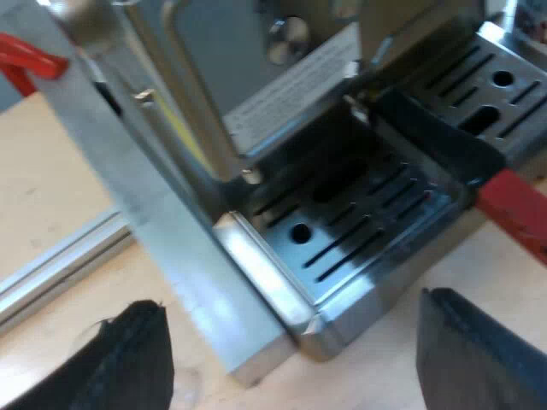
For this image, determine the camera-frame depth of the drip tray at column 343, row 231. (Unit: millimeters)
397 millimeters
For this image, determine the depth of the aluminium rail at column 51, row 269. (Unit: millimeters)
469 millimeters
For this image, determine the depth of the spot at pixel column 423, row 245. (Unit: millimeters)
383 millimeters
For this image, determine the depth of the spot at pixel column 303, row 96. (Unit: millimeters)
219 millimeters
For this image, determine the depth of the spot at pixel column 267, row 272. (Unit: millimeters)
395 millimeters
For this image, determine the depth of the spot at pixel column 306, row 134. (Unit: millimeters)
426 millimeters
